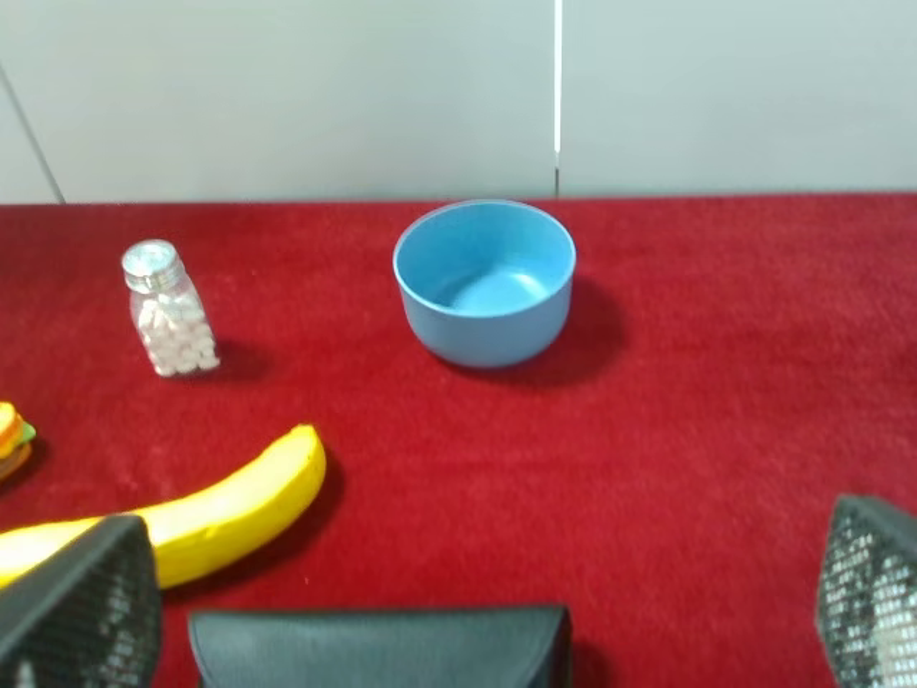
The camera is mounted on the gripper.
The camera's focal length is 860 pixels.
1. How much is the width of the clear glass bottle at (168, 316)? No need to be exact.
~4 cm
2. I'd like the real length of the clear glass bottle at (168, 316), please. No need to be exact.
~9 cm
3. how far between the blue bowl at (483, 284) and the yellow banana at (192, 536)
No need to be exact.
~26 cm
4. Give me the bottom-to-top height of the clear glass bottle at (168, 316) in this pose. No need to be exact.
~9 cm
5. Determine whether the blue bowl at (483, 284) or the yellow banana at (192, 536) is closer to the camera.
the yellow banana
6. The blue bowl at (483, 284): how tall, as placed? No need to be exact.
~6 cm
